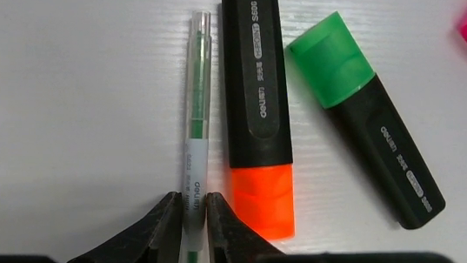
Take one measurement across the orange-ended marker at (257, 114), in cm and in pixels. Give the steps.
Actual size: about 2.6 cm
Opposite edges: (227, 117), (288, 112)
Apparent size = sqrt((288 - 227)^2 + (117 - 112)^2) = 61 px
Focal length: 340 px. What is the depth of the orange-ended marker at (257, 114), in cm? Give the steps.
Distance from the camera = focal length * actual size / apparent size = 340 * 2.6 / 61 = 14.5 cm
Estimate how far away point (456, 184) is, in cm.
16.9
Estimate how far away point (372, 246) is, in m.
0.17
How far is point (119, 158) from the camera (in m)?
0.15
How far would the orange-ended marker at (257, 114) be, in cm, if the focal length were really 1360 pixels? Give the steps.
Distance from the camera = focal length * actual size / apparent size = 1360 * 2.6 / 61 = 58.0 cm
